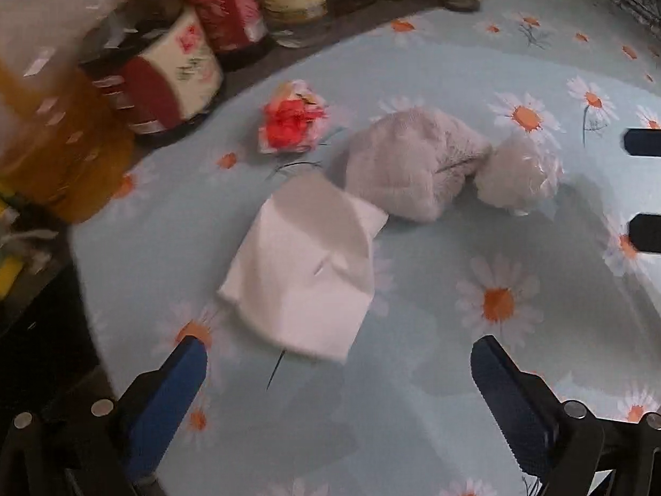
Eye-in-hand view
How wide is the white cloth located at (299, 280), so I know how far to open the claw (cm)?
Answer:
7.7 centimetres
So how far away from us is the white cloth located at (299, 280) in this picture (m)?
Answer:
0.162 metres
